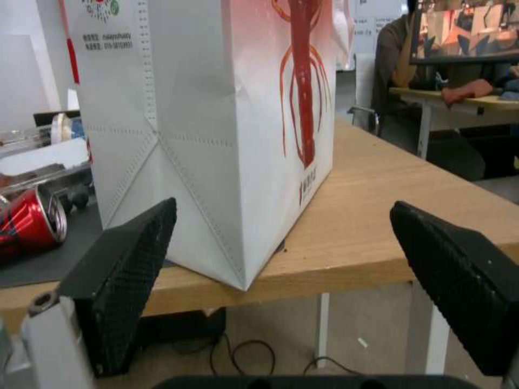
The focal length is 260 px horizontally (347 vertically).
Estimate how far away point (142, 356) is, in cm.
110.8
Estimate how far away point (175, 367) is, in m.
1.060
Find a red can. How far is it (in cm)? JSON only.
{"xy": [30, 225], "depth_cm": 26.4}
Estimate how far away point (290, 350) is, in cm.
110.3
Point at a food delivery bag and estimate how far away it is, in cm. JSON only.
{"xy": [216, 135], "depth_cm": 19.0}
